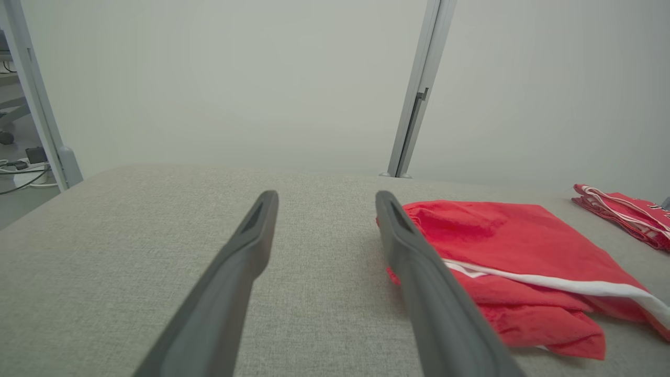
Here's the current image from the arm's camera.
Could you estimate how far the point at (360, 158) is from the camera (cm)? 78.9
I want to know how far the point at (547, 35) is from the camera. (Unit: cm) 64.2
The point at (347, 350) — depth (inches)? 7.8
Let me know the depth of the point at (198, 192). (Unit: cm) 37.6
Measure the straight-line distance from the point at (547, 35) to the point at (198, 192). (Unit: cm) 88.9
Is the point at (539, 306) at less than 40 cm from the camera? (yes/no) Yes.
